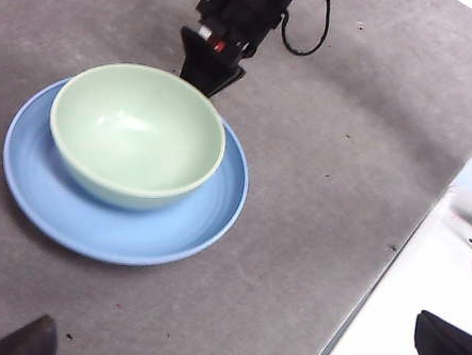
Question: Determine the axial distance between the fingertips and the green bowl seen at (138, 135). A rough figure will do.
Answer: Approx. 14 in.

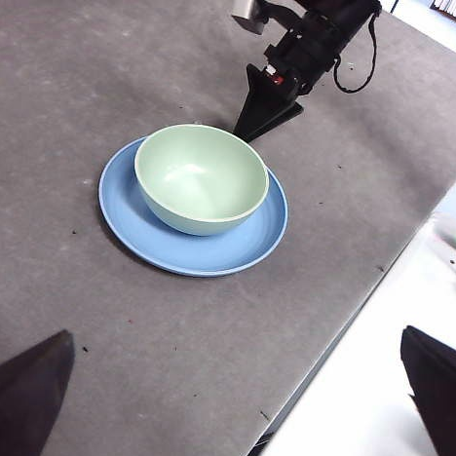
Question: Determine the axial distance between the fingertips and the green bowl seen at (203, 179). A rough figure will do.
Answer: Approx. 15 in.

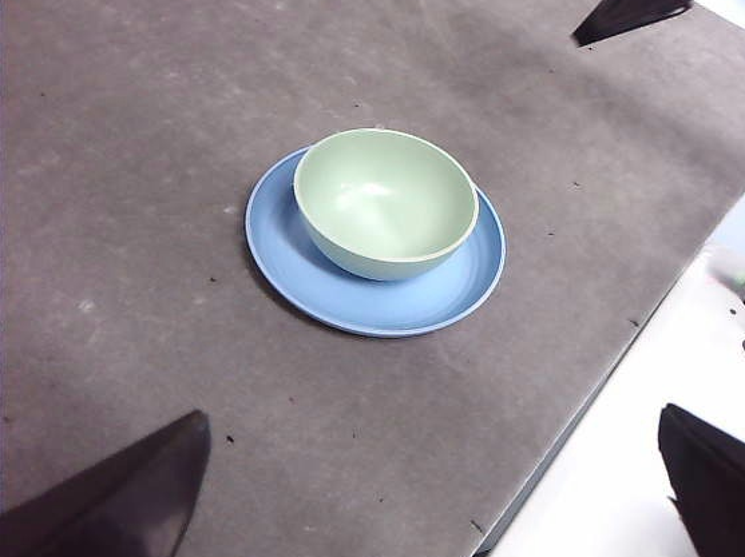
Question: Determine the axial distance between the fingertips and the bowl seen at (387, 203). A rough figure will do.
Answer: Approx. 15 in.

